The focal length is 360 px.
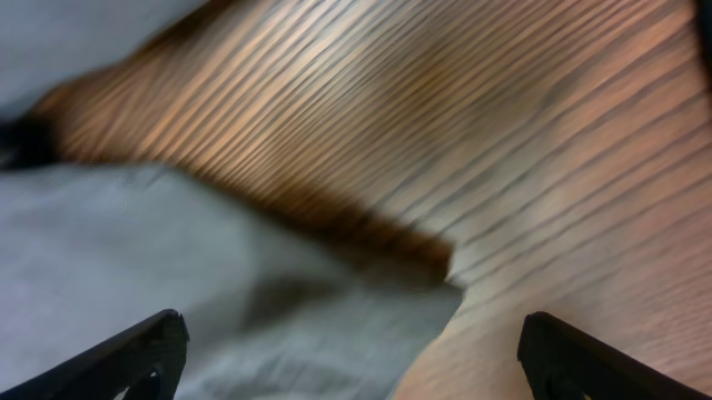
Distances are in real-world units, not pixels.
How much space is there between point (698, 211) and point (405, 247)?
4.41 inches

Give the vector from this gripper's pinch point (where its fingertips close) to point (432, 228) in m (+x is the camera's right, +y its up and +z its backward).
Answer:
(0.034, 0.022, -0.057)

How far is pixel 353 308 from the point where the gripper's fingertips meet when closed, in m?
0.075

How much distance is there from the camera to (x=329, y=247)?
16.0 centimetres

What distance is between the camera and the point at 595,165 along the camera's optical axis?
134 millimetres

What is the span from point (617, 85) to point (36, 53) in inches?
8.52

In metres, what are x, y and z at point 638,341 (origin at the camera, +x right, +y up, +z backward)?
(0.131, -0.066, -0.164)

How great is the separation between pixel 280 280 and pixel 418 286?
0.209 ft

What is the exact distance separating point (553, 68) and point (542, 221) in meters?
0.059

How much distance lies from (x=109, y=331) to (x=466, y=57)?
0.747 ft

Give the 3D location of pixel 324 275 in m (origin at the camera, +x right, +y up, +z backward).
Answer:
(-0.013, -0.034, -0.163)

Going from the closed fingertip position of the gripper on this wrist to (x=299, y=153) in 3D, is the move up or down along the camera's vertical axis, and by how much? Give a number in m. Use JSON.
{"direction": "up", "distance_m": 0.053}

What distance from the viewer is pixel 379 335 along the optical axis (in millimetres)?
172

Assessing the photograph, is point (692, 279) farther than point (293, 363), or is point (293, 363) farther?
point (293, 363)

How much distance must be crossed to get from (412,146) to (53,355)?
24.3 centimetres

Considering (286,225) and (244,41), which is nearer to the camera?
(244,41)

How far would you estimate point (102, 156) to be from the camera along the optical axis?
15.6cm

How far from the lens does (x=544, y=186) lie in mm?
139

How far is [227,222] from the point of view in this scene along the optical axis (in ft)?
0.532

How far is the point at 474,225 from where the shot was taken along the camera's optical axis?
0.490ft

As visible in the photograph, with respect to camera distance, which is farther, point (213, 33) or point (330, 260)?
point (330, 260)

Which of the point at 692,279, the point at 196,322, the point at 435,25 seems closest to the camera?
the point at 435,25

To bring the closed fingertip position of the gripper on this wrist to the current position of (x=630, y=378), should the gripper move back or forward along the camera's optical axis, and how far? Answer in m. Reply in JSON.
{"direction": "back", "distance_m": 0.035}

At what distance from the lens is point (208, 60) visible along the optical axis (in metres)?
0.134

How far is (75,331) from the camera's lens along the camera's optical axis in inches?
8.01

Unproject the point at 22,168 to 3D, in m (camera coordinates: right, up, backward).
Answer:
(-0.150, 0.014, -0.163)

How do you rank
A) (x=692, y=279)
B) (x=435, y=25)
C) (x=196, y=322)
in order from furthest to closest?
(x=196, y=322), (x=692, y=279), (x=435, y=25)
